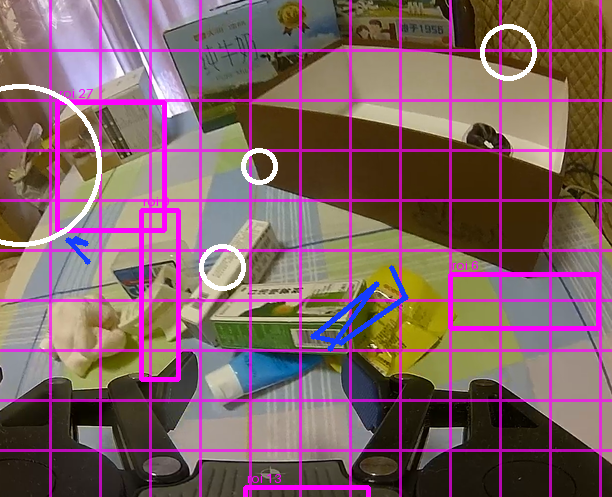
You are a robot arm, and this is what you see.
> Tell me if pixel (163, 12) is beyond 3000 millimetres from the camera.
No
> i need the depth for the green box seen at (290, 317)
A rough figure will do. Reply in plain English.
Seen from the camera, the green box seen at (290, 317) lies at a depth of 260 millimetres.
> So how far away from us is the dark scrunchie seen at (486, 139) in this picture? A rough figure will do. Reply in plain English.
The estimated depth of the dark scrunchie seen at (486, 139) from the camera is 393 millimetres.
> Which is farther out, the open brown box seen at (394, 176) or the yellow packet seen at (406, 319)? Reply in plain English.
In this photo, of the open brown box seen at (394, 176) and the yellow packet seen at (406, 319), the more distant one is the open brown box.
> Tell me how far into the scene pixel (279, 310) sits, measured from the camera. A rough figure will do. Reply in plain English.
The range from the camera to pixel (279, 310) is 272 millimetres.
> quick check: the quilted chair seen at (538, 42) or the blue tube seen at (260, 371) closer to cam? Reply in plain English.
When the quilted chair seen at (538, 42) and the blue tube seen at (260, 371) are compared by distance to the camera, the closer is the blue tube.
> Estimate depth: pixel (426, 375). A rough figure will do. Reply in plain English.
Judging by eye, pixel (426, 375) is 265 millimetres from the camera.
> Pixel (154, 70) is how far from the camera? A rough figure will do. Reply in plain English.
Pixel (154, 70) lies at roughly 1362 millimetres from the camera.
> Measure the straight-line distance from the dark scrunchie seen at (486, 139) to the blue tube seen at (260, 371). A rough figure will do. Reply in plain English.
The direct distance between the dark scrunchie seen at (486, 139) and the blue tube seen at (260, 371) works out to 359 millimetres.
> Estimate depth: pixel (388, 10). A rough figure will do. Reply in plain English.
The distance from the camera to pixel (388, 10) is 524 millimetres.
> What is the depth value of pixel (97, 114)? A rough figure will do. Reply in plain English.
The depth of pixel (97, 114) is 539 millimetres.
